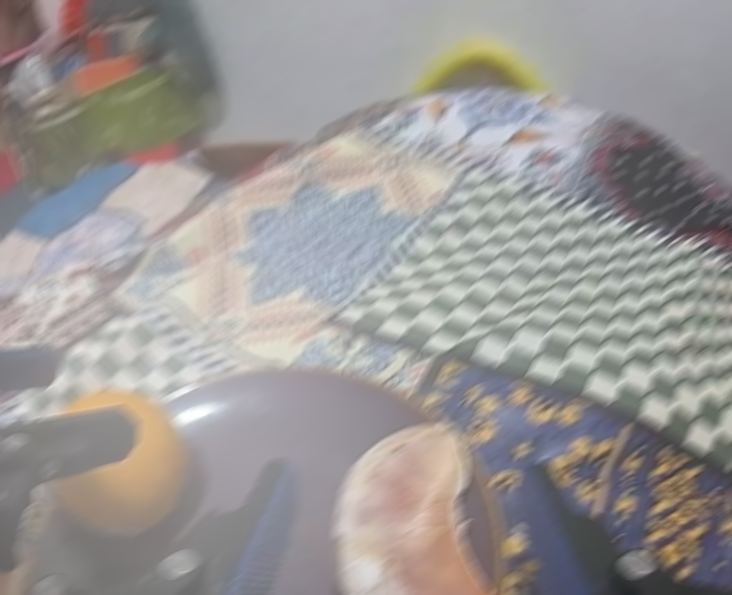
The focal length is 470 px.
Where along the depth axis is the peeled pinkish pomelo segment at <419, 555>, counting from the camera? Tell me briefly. 13.1 cm or so.
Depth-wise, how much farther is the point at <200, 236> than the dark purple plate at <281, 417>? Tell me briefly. Roughly 13.0 cm.
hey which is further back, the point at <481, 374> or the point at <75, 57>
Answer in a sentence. The point at <75, 57> is deeper.
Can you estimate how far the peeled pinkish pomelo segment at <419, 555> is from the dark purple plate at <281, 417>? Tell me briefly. Around 10.2 cm, point to point.
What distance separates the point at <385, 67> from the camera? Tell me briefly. 124.6 cm, roughly.
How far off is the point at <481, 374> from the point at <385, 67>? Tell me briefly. Straight line: 123.9 cm.
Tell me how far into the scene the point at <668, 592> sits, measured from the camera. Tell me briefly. 5.5 cm from the camera.
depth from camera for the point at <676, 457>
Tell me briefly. Looks like 17.7 cm.
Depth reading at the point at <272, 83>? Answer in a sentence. That's 141.3 cm.
